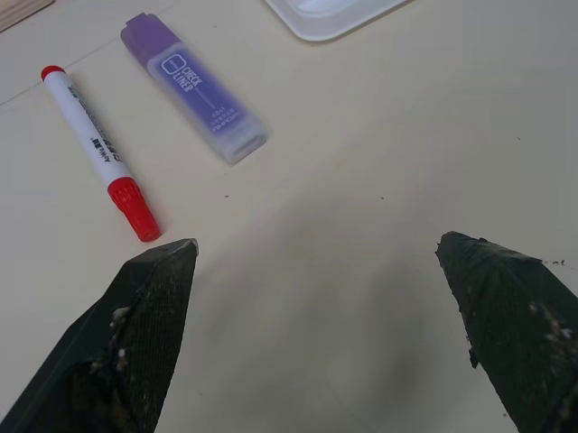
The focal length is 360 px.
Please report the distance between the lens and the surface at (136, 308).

6.5 cm.

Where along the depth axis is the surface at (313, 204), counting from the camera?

17.4 cm.

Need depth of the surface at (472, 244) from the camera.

9.0 cm.

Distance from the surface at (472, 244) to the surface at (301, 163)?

10.8 cm.

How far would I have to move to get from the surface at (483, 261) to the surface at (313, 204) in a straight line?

10.0 cm.

